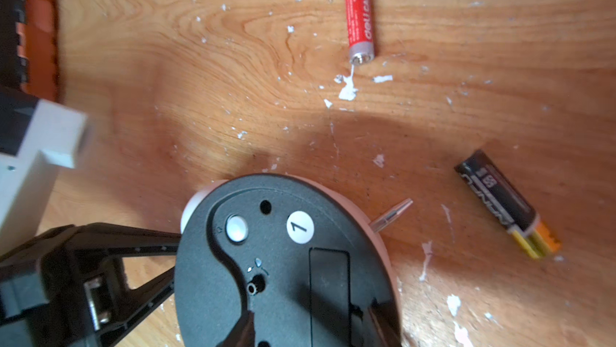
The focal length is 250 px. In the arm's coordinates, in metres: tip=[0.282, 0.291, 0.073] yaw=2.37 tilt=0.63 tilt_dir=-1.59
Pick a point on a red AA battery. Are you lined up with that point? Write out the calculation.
Red AA battery: at (358, 2)
Going straight down, the gripper lands at: (320, 314)
Error right in the picture: about 0.004 m
Error up in the picture: about 0.141 m
Picture right, in the arm's axes = (cos(yaw), sin(yaw)) = (cos(2.37), sin(2.37)) = (-0.717, 0.697)
Picture up, in the arm's axes = (-sin(yaw), cos(yaw)) = (-0.697, -0.717)
Move = error right * picture right + error up * picture up = 0.004 * (-0.717, 0.697) + 0.141 * (-0.697, -0.717) = (-0.101, -0.098) m
Target = tip + move = (0.282, 0.291) + (-0.101, -0.098) = (0.181, 0.193) m
Length of the move = sqrt((-0.101)^2 + (-0.098)^2) = 0.141 m
Lined up (within 0.02 m)? 0.141 >= 0.02, so no
